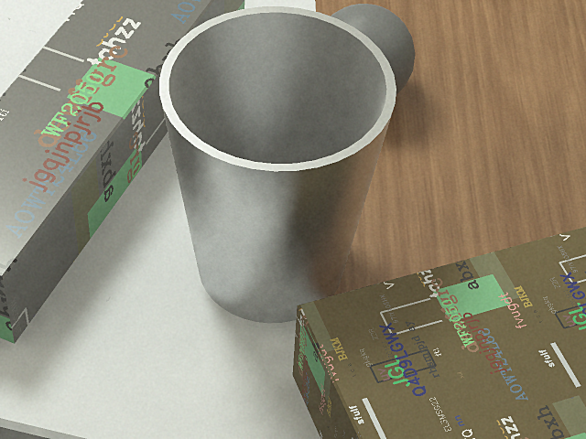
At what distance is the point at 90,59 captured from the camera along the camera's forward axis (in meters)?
0.53

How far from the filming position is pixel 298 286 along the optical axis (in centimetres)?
48.0

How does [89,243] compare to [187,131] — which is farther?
[89,243]

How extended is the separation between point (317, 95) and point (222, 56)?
36 millimetres

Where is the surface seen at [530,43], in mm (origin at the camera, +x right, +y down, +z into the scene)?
(98, -73, 597)

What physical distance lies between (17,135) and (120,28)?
6.5cm

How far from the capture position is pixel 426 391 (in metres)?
0.43

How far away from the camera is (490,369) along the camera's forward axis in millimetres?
439

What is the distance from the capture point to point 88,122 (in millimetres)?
507

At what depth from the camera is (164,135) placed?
553 millimetres

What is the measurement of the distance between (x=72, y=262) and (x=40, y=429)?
69 millimetres

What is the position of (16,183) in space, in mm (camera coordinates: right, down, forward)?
(-93, -12, 487)

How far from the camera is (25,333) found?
49.1 cm

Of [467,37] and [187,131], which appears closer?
[187,131]

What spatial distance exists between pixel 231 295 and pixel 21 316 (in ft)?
0.23

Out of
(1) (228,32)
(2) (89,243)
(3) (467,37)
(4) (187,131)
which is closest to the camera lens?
(4) (187,131)

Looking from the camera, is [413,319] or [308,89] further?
[308,89]

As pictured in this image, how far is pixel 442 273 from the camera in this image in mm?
463

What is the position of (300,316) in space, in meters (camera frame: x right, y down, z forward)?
(0.002, 0.031, 0.452)

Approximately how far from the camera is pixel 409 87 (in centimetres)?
57.7

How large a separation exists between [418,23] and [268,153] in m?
0.13

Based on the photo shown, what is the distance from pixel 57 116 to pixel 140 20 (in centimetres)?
5.8

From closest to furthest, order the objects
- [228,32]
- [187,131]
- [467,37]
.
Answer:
[187,131]
[228,32]
[467,37]
